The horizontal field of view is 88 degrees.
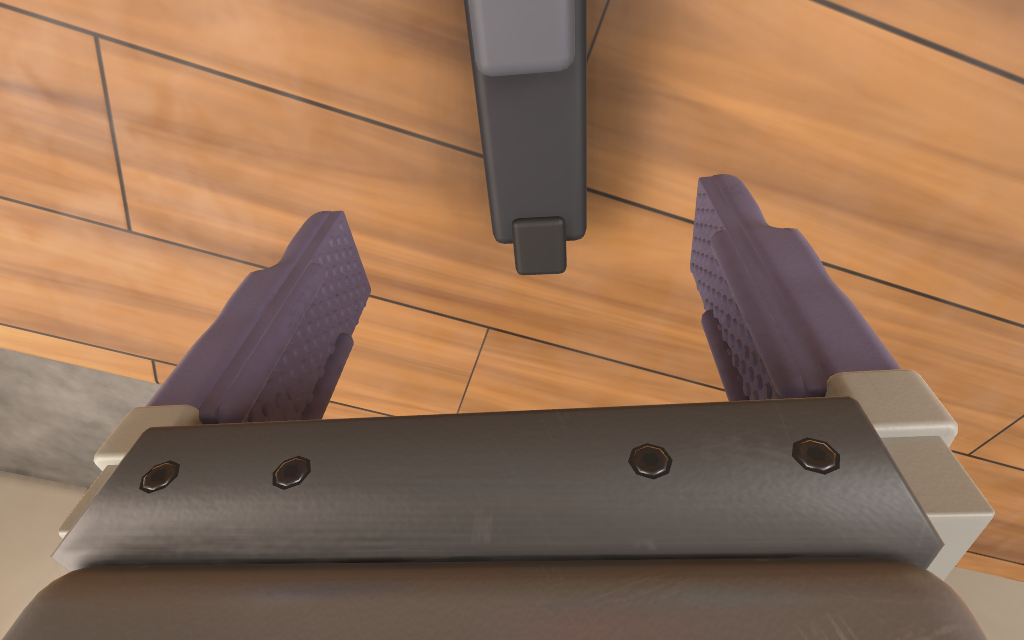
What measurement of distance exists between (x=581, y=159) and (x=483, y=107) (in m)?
0.051

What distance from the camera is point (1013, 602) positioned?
173.6 cm

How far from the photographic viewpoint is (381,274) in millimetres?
356

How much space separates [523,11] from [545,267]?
0.422 feet

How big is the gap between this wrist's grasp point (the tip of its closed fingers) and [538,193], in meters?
0.121

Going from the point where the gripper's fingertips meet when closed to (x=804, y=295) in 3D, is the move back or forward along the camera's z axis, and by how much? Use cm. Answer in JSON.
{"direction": "back", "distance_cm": 5.8}

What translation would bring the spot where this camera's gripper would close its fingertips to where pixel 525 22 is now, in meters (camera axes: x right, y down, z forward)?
(0.003, -0.083, 0.039)

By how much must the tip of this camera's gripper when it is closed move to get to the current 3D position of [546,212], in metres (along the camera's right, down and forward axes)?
(0.015, -0.031, 0.120)

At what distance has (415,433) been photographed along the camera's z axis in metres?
0.068

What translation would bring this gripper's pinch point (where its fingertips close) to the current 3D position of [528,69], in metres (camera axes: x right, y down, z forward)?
(0.004, -0.071, 0.050)

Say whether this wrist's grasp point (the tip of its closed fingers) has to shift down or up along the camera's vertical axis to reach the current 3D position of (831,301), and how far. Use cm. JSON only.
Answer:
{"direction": "down", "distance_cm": 2.0}

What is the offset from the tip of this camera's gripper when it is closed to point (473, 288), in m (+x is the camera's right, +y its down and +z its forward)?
(-0.028, 0.002, 0.208)

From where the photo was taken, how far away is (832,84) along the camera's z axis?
0.268 meters

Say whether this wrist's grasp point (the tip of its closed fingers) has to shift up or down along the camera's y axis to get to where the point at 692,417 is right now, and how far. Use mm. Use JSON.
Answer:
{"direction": "down", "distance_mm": 35}

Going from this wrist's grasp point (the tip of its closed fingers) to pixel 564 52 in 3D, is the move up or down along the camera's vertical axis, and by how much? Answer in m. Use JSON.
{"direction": "up", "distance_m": 0.075}

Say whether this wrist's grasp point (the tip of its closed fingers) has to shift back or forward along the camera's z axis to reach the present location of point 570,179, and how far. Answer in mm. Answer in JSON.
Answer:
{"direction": "forward", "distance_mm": 108}

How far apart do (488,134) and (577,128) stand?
4.1 centimetres

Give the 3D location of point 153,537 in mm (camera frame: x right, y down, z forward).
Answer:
(-41, 25, 61)

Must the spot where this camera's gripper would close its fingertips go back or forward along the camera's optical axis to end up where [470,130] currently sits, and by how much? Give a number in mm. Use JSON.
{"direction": "forward", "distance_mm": 141}

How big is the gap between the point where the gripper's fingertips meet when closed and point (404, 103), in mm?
173
